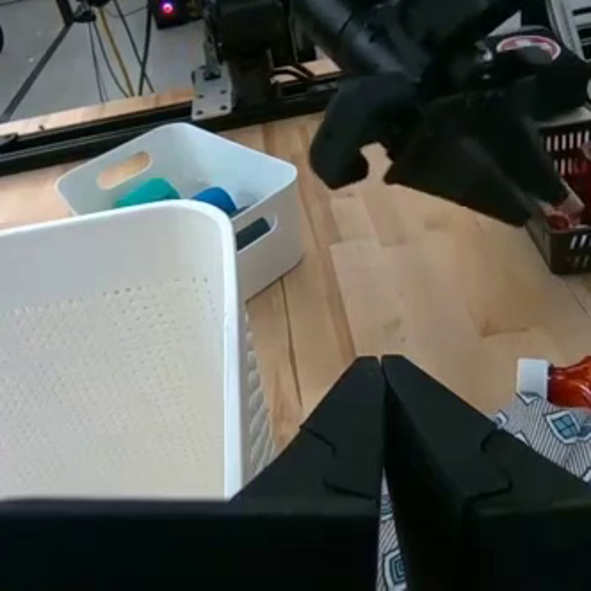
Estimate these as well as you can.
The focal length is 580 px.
[request] How far must I push the gripper forward so the fingertips line up with the white cap located at (531, 383)? [millimeters] Just the number.
[reply] 204
[request] With depth held fixed, what translation aligns the gripper with the white cap located at (531, 383)? [millimeters]
[reply] 110 right; 122 down
